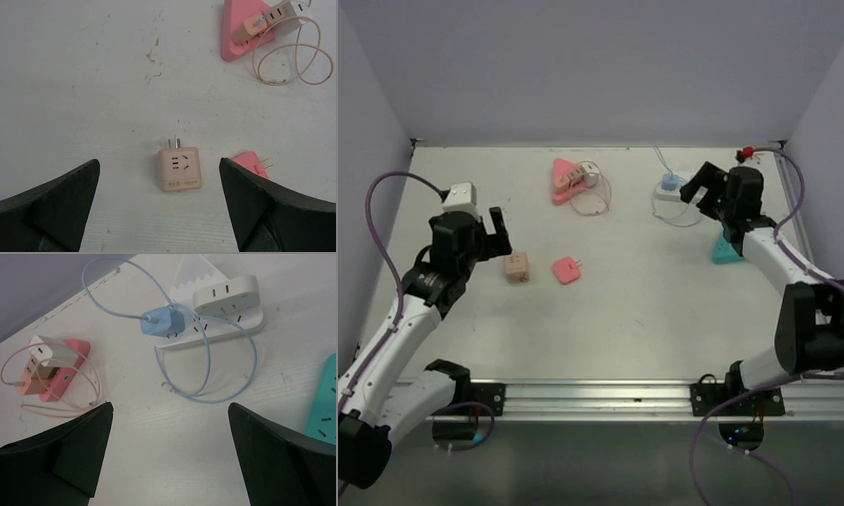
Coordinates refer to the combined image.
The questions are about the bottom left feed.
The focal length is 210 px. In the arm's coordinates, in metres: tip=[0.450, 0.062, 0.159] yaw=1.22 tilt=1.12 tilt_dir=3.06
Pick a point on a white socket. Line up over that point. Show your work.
White socket: at (230, 293)
Where the gripper would land: (223, 413)
Error right in the picture ≈ 0.038 m
Error up in the picture ≈ 0.106 m
Picture right, in the arm's axes = (cos(yaw), sin(yaw)) = (cos(1.22), sin(1.22)) = (0.344, 0.939)
Picture up, in the arm's axes = (-sin(yaw), cos(yaw)) = (-0.939, 0.344)
Move = error right × picture right + error up × picture up = 0.038 × (0.344, 0.939) + 0.106 × (-0.939, 0.344) = (-0.086, 0.072) m
Goal = tip + move = (0.450, 0.062) + (-0.086, 0.072) = (0.364, 0.134) m
Length of the move = √((-0.086)² + 0.072²) = 0.112 m
Lined up already (within 0.02 m)? 0.112 ≥ 0.02, so no
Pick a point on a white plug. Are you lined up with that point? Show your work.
White plug: at (48, 351)
Where the gripper would land: (223, 413)
Error right in the picture ≈ -0.255 m
Error up in the picture ≈ 0.098 m
Picture right, in the arm's axes = (cos(yaw), sin(yaw)) = (cos(1.22), sin(1.22)) = (0.344, 0.939)
Picture up, in the arm's axes = (-sin(yaw), cos(yaw)) = (-0.939, 0.344)
Move = error right × picture right + error up × picture up = -0.255 × (0.344, 0.939) + 0.098 × (-0.939, 0.344) = (-0.180, -0.206) m
Goal = tip + move = (0.450, 0.062) + (-0.180, -0.206) = (0.270, -0.144) m
Length of the move = √((-0.180)² + (-0.206)²) = 0.274 m
Lined up (within 0.02 m)? 0.274 ≥ 0.02, so no
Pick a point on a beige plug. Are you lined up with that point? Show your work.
Beige plug: at (28, 382)
Where the gripper would land: (223, 413)
Error right in the picture ≈ -0.327 m
Error up in the picture ≈ 0.056 m
Picture right, in the arm's axes = (cos(yaw), sin(yaw)) = (cos(1.22), sin(1.22)) = (0.344, 0.939)
Picture up, in the arm's axes = (-sin(yaw), cos(yaw)) = (-0.939, 0.344)
Move = error right × picture right + error up × picture up = -0.327 × (0.344, 0.939) + 0.056 × (-0.939, 0.344) = (-0.165, -0.288) m
Goal = tip + move = (0.450, 0.062) + (-0.165, -0.288) = (0.285, -0.226) m
Length of the move = √((-0.165)² + (-0.288)²) = 0.332 m
Lined up (within 0.02 m)? 0.332 ≥ 0.02, so no
